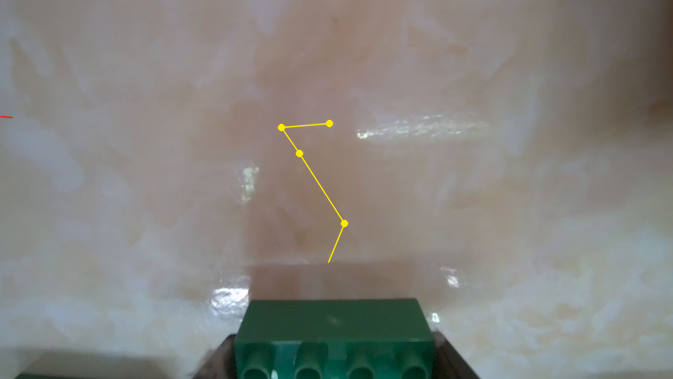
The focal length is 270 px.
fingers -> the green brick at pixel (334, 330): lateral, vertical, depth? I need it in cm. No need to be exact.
0 centimetres to the right, 1 centimetre up, 0 centimetres back
